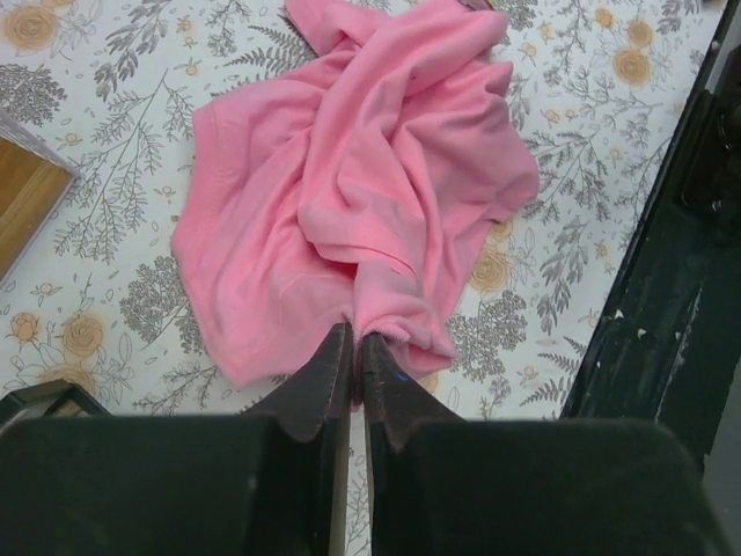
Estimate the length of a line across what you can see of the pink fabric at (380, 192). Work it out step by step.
Real size ~ 26.8 cm
Edge pixels: (190, 192), (535, 192)
Size in the image = 535 - 190 = 345 px
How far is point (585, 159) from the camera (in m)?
0.407
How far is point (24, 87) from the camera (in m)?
0.346
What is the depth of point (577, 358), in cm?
37.1
